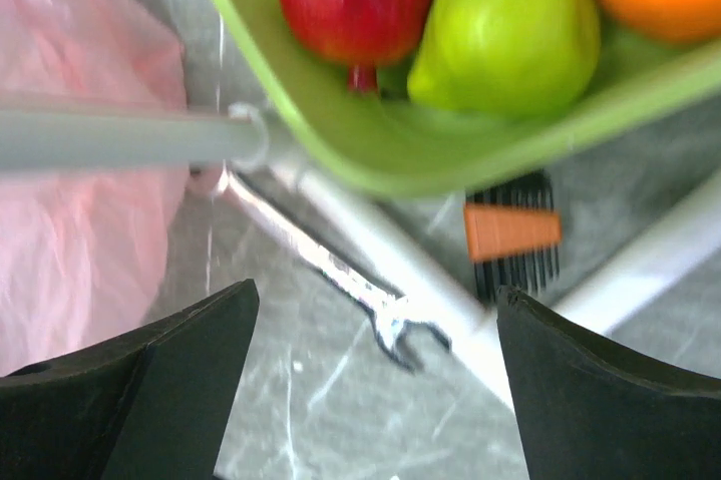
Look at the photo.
which is closer to the gripper fingertips, the orange fruit @ <679, 21> or the green tub @ <402, 149>?
(A) the green tub (B) the orange fruit
=> A
The orange fruit @ <679, 21> doesn't move. Which way, right or left, does the green fruit @ <505, 63> need to travel in the image to reach it?
(A) left (B) right
=> B
Compared to the green tub @ <402, 149>, is the green fruit @ <505, 63> down or up on screen?
(A) up (B) down
=> A
